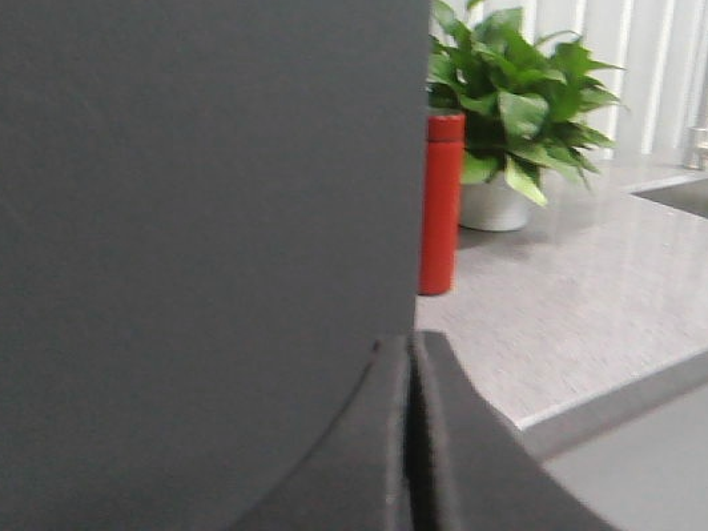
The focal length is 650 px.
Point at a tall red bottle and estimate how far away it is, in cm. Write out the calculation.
Location: (441, 205)
Opposite edges: (436, 294), (447, 114)
Size in pixels = sqrt((447 - 436)^2 + (294 - 114)^2) = 180 px
True size: about 22.6 cm
Distance from the camera = focal length * true size / size in pixels = 650 * 22.6 / 180 = 81.6 cm
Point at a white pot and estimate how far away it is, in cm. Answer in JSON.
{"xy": [494, 206], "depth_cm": 102.0}
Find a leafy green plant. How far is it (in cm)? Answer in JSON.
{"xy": [514, 105], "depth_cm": 90.9}
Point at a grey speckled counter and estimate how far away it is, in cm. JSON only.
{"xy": [620, 306], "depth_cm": 82.0}
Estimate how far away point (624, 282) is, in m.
0.890
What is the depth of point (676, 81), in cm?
165.7
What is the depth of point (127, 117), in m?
0.279
